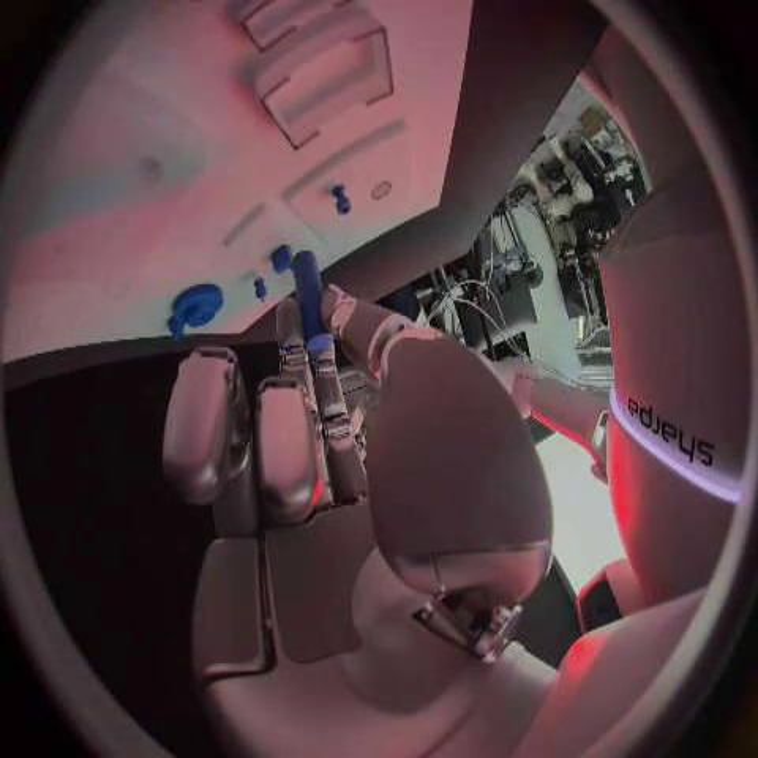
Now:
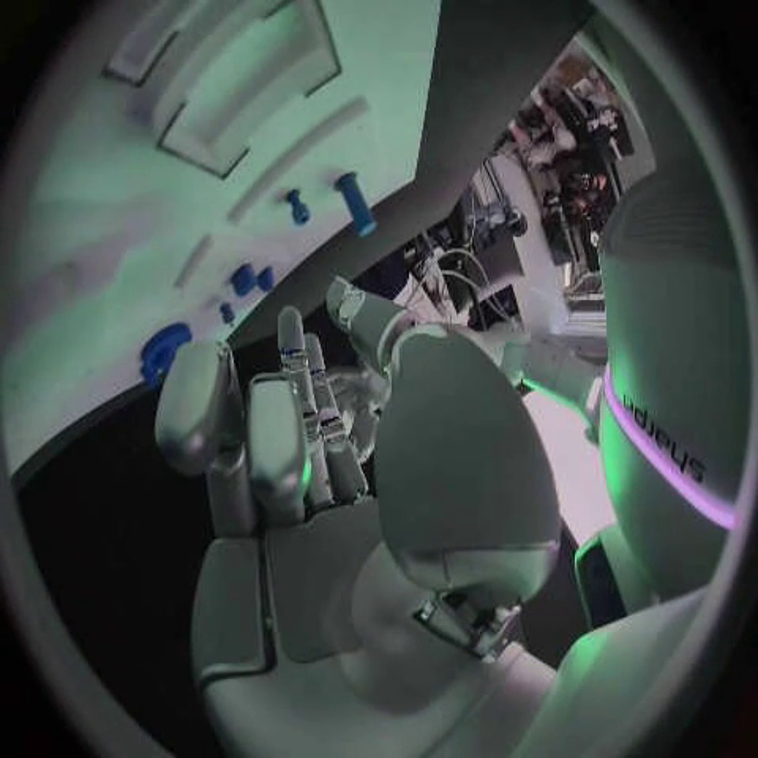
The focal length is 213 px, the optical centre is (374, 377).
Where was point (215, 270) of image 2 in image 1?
[259, 242]
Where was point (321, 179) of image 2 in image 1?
[363, 182]
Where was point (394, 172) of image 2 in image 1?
[422, 194]
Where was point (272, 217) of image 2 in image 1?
[318, 205]
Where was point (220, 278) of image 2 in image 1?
[261, 251]
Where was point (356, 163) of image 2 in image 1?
[392, 176]
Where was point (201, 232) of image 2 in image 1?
[258, 199]
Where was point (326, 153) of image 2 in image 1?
[370, 160]
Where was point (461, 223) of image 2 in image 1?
[479, 261]
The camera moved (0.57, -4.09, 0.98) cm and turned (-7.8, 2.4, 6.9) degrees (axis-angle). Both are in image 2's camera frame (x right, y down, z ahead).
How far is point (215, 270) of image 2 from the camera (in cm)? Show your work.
Match in image 1: (259, 242)
Lens distortion: too large to triangulate
Depth by eye ~ 14.6 cm
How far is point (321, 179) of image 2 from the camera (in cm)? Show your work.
Match in image 1: (363, 182)
Lens distortion: too large to triangulate
Depth by eye ~ 13.6 cm
